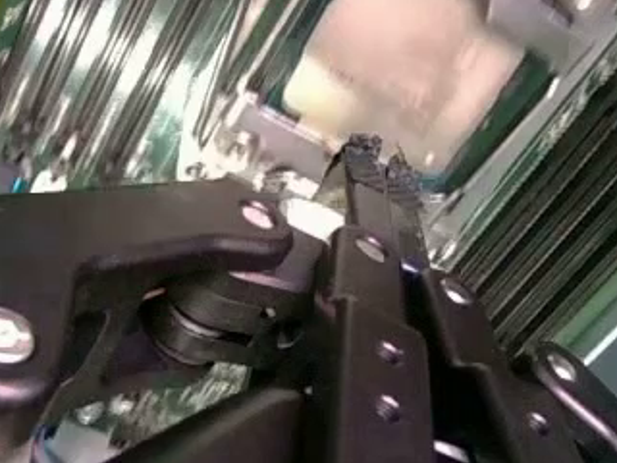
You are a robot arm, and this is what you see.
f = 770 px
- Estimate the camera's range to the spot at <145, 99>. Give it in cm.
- The depth is 17.5 centimeters.
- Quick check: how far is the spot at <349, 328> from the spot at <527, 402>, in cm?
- approx 2.6 centimeters
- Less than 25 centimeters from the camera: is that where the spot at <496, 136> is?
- yes
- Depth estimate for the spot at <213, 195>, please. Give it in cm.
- 11.3 centimeters, roughly.
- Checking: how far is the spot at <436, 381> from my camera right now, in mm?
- I'd estimate 108 millimeters.
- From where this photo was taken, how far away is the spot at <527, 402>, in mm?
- Somewhere near 99 millimeters.
